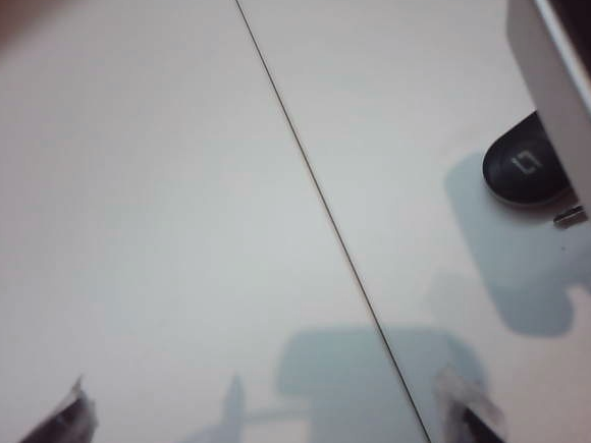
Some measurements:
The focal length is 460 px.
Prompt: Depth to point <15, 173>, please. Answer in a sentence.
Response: The depth is 0.354 meters.

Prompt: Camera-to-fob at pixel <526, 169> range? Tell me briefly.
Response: Around 0.185 meters.

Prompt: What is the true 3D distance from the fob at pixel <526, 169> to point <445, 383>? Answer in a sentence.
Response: I get 0.092 meters.

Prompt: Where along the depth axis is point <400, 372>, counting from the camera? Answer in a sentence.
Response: I'd say 0.193 meters.

